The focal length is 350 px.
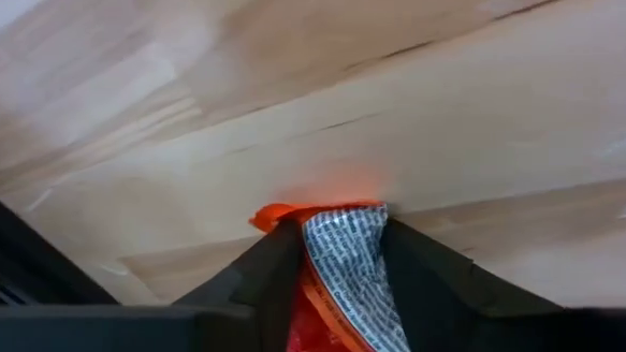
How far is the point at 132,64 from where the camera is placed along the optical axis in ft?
0.298

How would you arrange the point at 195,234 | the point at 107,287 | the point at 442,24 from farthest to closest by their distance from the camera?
1. the point at 107,287
2. the point at 195,234
3. the point at 442,24

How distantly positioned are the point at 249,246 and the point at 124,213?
0.051 meters

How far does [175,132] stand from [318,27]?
0.054 meters

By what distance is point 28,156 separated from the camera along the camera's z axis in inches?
4.84

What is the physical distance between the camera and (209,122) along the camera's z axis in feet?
0.323

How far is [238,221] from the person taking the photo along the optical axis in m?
0.124

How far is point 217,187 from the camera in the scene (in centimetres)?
11.5

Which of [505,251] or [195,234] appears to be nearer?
[505,251]

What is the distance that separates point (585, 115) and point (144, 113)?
0.113 meters

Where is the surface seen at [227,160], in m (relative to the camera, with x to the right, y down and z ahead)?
(-0.026, -0.005, 0.106)

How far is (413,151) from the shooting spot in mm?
92

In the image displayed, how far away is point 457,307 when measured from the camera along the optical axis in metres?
0.063

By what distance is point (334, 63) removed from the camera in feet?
0.265

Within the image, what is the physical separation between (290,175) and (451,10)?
6.0 centimetres

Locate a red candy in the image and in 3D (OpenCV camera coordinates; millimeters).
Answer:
(339, 288), at (8, 32, 100)

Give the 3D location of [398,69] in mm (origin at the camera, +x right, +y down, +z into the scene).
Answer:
(19, -24, 79)

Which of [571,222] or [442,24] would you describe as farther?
[571,222]
